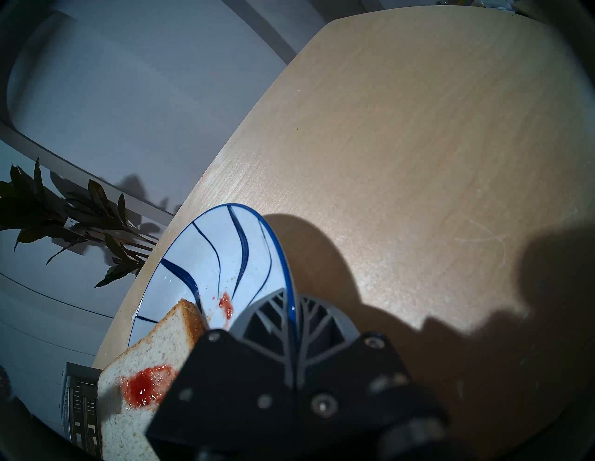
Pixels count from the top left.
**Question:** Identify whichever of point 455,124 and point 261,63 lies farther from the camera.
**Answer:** Point 261,63.

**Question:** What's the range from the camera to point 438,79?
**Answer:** 4.8 inches.

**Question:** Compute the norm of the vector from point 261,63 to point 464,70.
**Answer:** 55.5 inches.

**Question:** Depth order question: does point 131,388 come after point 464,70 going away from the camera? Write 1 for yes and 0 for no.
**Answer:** 1

